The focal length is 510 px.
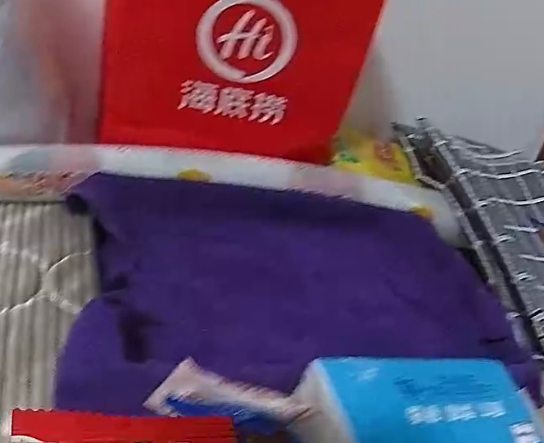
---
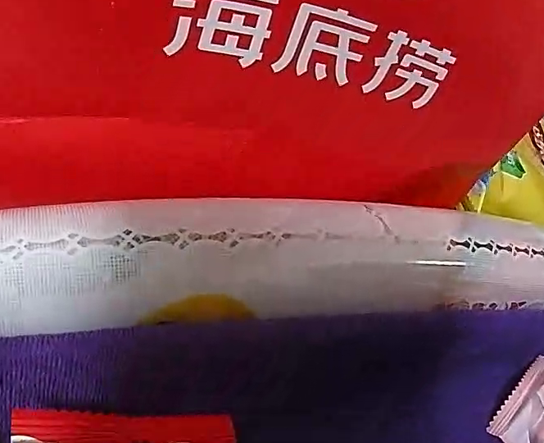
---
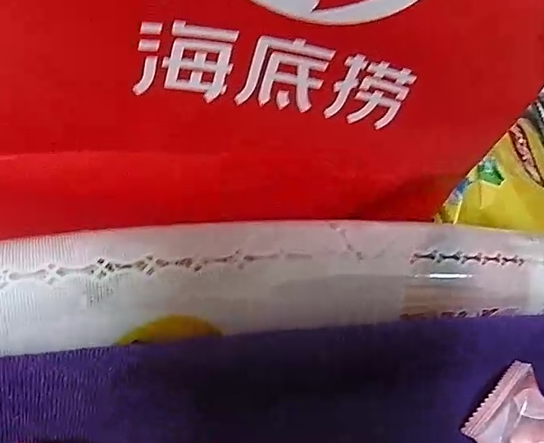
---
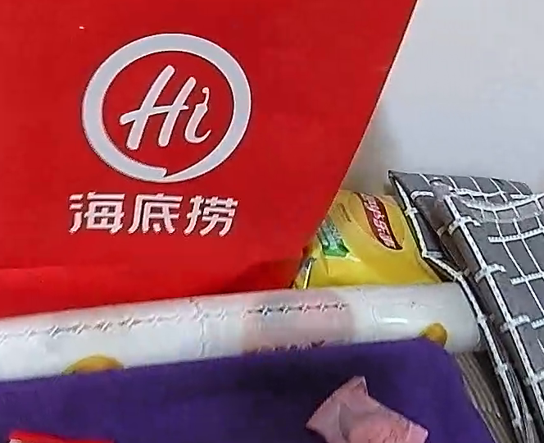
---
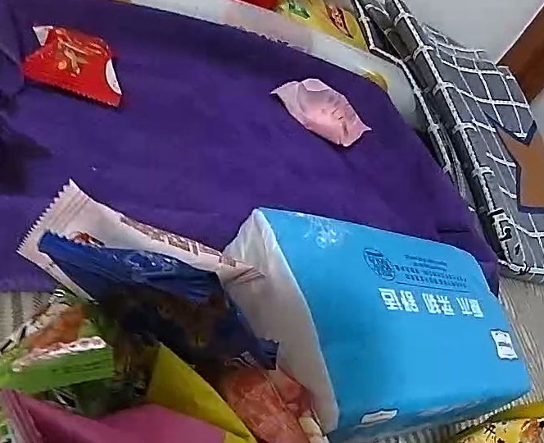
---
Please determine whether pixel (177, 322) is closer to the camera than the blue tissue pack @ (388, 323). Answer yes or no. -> Yes.
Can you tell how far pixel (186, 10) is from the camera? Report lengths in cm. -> 34.2 cm.
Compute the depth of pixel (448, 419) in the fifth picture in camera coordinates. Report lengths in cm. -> 22.3 cm.
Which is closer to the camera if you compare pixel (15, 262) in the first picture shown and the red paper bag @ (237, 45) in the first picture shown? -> Pixel (15, 262) in the first picture shown.
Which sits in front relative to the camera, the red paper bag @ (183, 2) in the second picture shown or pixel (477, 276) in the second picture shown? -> The red paper bag @ (183, 2) in the second picture shown.
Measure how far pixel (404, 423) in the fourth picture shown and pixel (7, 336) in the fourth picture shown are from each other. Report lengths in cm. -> 24.0 cm.
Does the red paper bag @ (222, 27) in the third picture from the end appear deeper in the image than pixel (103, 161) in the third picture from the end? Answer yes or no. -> No.
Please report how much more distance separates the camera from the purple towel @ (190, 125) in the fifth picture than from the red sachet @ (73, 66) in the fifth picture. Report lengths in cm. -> 4.7 cm.
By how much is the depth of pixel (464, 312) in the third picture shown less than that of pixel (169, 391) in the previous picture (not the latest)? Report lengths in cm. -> 6.6 cm.
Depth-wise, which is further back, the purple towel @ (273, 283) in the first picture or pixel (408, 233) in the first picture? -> Pixel (408, 233) in the first picture.
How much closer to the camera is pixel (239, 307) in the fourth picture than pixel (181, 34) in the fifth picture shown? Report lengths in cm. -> 5.3 cm.
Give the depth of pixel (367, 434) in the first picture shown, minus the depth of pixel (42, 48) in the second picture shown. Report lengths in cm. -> 8.9 cm.
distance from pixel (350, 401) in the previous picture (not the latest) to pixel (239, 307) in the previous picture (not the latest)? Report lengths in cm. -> 8.9 cm.
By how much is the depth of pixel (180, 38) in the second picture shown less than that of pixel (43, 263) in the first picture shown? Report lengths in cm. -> 19.0 cm.
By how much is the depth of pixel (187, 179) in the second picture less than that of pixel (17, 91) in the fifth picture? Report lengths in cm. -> 6.2 cm.
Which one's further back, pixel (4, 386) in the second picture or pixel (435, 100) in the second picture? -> Pixel (435, 100) in the second picture.
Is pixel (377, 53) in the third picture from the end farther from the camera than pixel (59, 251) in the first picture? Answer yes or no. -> No.
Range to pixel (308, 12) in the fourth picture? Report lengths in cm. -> 23.1 cm.
